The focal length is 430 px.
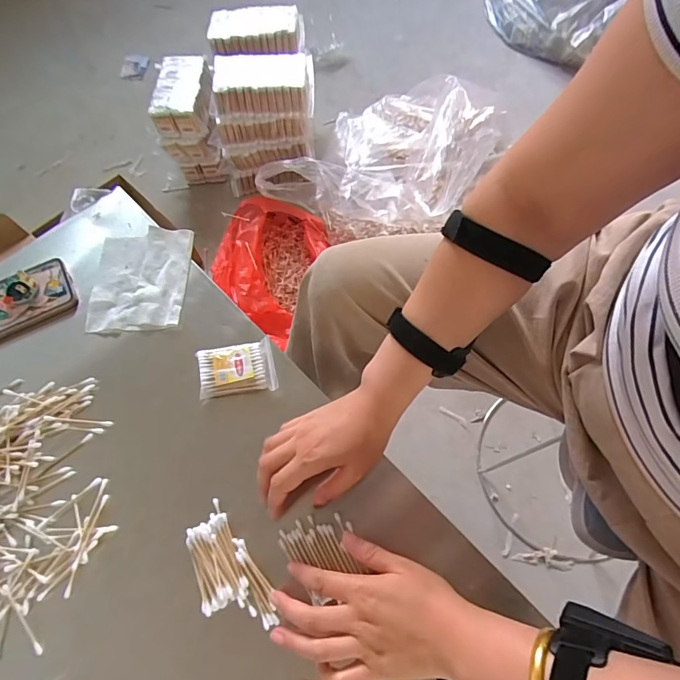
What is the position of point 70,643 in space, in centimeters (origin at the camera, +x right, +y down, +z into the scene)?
(-25.0, 28.2, 40.1)

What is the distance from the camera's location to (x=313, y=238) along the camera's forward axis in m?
1.003

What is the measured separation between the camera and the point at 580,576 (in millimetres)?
801

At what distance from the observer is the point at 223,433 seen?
0.497m

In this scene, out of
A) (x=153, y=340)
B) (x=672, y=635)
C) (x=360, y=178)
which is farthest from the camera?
(x=360, y=178)

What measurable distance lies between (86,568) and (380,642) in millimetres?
286

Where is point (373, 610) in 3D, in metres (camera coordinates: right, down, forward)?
(0.028, 0.228, 0.365)

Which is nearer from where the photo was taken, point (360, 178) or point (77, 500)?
point (77, 500)

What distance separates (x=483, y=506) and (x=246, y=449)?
578 mm

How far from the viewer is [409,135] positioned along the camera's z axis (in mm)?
982

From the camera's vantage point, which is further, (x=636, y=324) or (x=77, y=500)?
(x=77, y=500)

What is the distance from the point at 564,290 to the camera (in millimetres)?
415

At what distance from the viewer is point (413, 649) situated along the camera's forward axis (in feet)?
1.140

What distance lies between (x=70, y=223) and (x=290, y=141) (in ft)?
1.991

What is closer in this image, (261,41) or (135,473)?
(135,473)

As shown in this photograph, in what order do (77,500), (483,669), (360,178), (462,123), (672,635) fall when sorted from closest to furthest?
1. (483,669)
2. (672,635)
3. (77,500)
4. (462,123)
5. (360,178)

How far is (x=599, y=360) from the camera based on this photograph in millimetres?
384

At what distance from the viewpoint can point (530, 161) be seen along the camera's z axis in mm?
281

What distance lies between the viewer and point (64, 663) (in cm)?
39.9

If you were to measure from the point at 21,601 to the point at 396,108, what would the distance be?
1.147m

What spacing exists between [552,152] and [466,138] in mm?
672

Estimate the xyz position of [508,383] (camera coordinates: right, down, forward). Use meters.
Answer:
(0.183, 0.048, 0.472)

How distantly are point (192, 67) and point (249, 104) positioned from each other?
0.777ft
